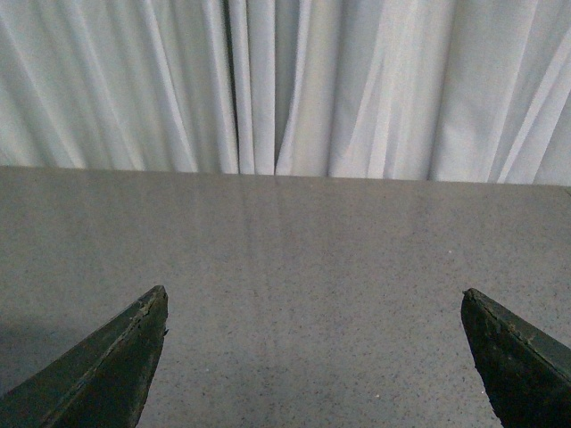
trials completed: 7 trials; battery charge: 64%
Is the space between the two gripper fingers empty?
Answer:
Yes, it's empty.
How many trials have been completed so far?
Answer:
7 trials
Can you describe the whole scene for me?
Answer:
A plain, speckled grey-brown surface fills most of the view, with nothing resting on it. Behind it hangs a whitish curtain with vertical folds. Two dark, ridged gripper fingers angle in from the lower left and lower right.
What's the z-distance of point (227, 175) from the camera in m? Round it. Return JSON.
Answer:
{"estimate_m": 0.69}
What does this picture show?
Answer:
It shows a bare grey surface with a pale, pleated curtain behind it and two dark gripper fingers reaching in from the lower corners.
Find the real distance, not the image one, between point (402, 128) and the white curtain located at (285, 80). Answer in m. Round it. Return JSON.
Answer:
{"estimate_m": 0.21}
